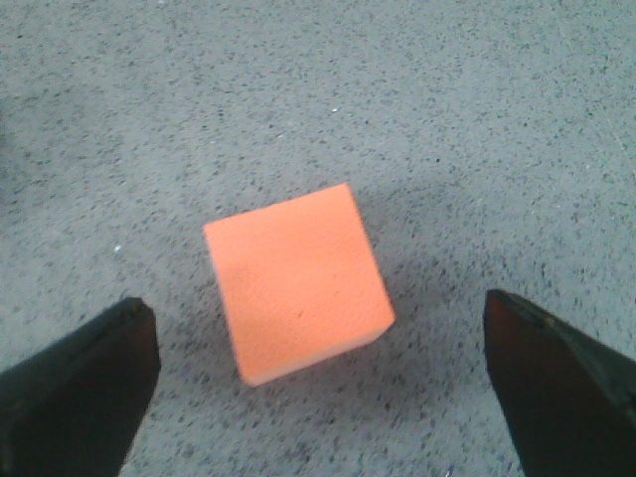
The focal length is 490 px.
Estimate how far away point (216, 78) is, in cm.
28.4
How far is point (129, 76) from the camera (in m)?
0.281
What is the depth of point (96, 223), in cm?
24.9
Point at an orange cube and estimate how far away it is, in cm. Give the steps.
Location: (305, 298)
Edge pixels: (225, 307), (373, 257)
Size in pixels = sqrt((373 - 225)**2 + (307 - 257)**2) = 156 px
Actual size ~ 5.8 cm
Distance = focal length * actual size / size in pixels = 490 * 5.8 / 156 = 18.2 cm
